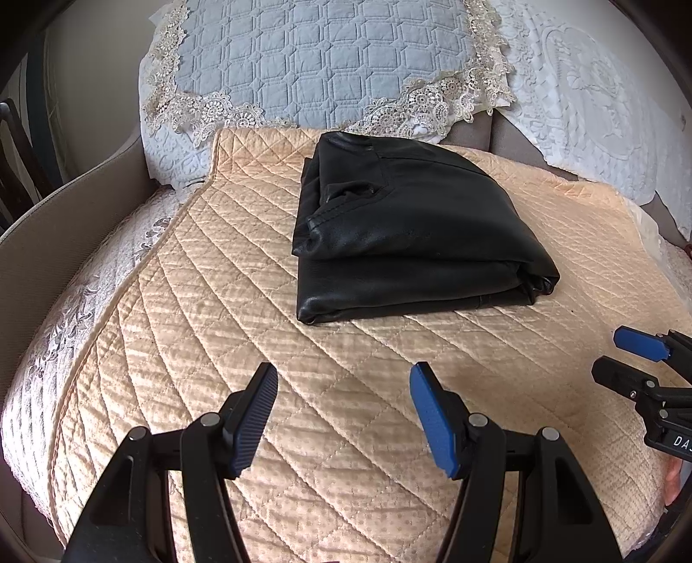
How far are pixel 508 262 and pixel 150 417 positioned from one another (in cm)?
25.2

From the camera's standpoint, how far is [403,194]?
0.173m

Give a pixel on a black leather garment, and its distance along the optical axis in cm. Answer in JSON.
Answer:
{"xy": [406, 230], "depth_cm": 15.0}

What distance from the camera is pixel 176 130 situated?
355 millimetres

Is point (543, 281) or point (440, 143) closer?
point (543, 281)

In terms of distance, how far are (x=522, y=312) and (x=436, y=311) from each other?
81 millimetres

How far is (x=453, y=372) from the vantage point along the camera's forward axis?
0.144 metres

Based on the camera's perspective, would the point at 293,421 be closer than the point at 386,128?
Yes

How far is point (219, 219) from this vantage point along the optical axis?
276 mm

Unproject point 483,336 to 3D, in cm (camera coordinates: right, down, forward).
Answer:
(9.8, 2.7, 16.4)

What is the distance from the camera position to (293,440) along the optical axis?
117 mm

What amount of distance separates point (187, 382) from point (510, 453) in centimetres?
16.6

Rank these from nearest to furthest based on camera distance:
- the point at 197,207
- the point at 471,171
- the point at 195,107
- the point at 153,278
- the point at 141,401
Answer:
1. the point at 141,401
2. the point at 153,278
3. the point at 471,171
4. the point at 197,207
5. the point at 195,107

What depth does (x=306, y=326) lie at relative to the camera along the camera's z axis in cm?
17.1

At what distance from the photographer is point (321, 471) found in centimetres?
10.6

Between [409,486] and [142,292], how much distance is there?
0.250 metres

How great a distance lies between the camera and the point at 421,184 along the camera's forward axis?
0.651 feet

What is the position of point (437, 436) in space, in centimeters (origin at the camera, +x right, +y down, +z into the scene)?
(3.2, 4.6, 7.5)
